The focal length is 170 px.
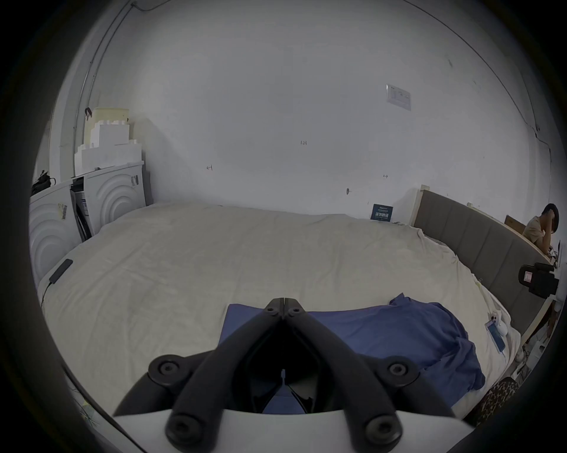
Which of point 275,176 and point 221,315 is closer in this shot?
point 221,315

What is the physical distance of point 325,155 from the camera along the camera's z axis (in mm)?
1002

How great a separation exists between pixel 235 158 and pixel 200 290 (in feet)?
2.997

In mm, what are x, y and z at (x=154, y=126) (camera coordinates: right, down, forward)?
(-1070, -831, 940)

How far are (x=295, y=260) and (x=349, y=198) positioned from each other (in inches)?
29.40

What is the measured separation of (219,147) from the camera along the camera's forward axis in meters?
1.015

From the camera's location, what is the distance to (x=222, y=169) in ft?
3.516

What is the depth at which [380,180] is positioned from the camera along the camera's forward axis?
1032mm

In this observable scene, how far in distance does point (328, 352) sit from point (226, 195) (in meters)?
1.200

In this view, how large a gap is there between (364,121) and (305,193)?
2.148 feet

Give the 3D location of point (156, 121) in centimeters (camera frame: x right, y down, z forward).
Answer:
(-104.9, -87.0, 92.2)

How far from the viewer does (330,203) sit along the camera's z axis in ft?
3.674

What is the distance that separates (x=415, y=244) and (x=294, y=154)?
90.9cm

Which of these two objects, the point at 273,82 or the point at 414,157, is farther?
the point at 414,157

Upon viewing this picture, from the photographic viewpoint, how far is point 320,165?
103.0 cm

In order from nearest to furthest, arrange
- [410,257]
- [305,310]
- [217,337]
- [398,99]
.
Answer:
[217,337] → [305,310] → [410,257] → [398,99]

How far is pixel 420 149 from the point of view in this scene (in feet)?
2.951

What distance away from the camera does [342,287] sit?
45.7 cm

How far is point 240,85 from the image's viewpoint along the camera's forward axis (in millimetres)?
837

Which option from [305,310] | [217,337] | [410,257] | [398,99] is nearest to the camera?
[217,337]

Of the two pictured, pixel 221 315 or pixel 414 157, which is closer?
pixel 221 315

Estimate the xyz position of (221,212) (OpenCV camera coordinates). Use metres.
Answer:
(-0.377, -0.089, 0.963)

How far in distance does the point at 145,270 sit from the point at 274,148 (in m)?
0.961
